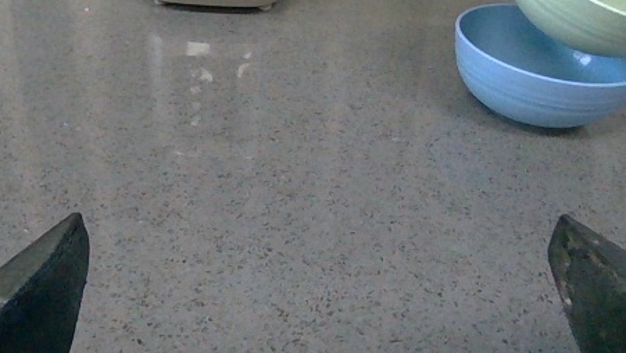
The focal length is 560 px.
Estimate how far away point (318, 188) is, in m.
0.341
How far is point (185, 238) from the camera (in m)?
0.301
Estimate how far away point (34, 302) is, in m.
0.079
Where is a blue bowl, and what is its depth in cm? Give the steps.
Position in the image: (535, 81)
Endpoints: (455, 39), (623, 104)
Span in pixels = √((623 − 455)² + (104 − 39)²) = 180 px
Physical span ≈ 11.7 cm
Distance from the camera = focal length × physical span ÷ span in pixels = 560 × 11.7 ÷ 180 = 36.4 cm
